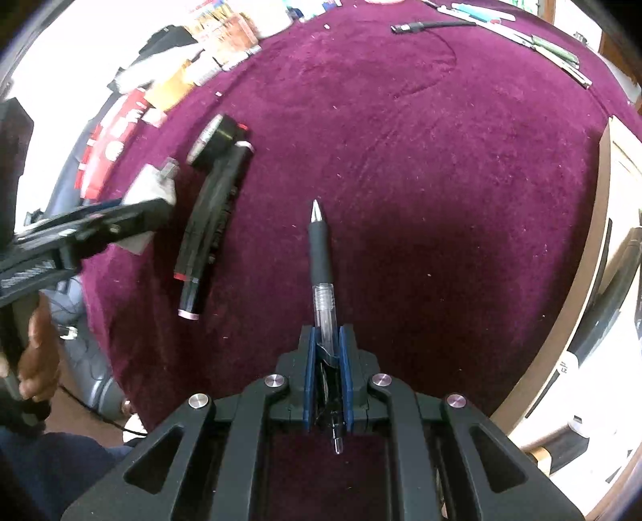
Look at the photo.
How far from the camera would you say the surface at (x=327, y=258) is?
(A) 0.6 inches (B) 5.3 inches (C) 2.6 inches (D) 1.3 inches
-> B
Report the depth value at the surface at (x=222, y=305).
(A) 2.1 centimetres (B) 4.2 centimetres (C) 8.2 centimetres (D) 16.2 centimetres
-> D
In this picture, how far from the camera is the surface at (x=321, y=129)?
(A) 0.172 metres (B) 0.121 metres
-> A
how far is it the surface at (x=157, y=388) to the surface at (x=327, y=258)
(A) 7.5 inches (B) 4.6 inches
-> A
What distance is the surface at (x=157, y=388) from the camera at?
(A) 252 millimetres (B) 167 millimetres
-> B
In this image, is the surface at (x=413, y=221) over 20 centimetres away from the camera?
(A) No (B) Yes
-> A
